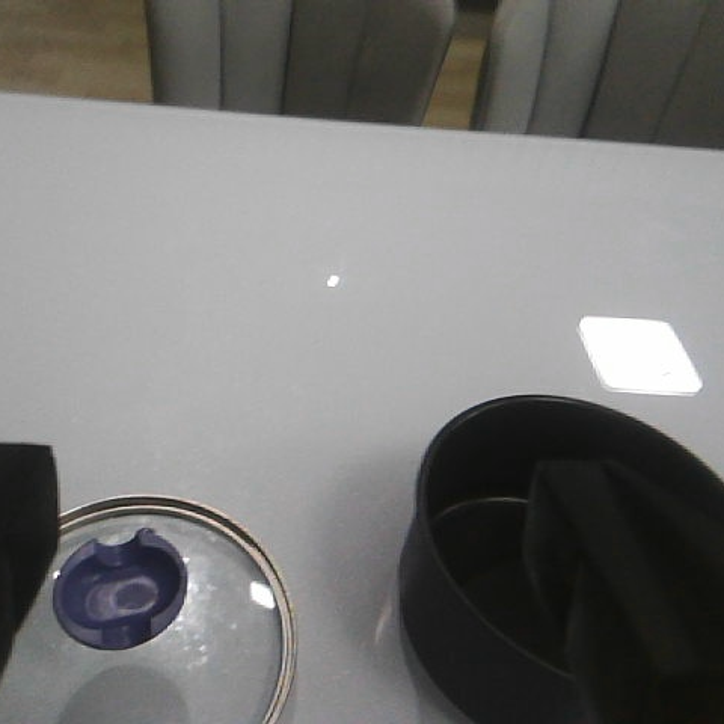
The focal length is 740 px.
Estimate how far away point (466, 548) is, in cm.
43.5
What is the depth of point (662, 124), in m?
1.272
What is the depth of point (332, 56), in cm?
125.7
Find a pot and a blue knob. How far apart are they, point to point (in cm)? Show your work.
Pot: pixel (448, 634), depth ≈ 34.5 cm
Blue knob: pixel (115, 590), depth ≈ 35.2 cm
Difference in the image plane ≈ 15.7 cm
Depth difference = 35.2 - 34.5 = 0.7 cm
Distance = sqrt(difference in the image plane^2 + depth difference^2) = sqrt(15.7^2 + 0.7^2) = 15.7 cm
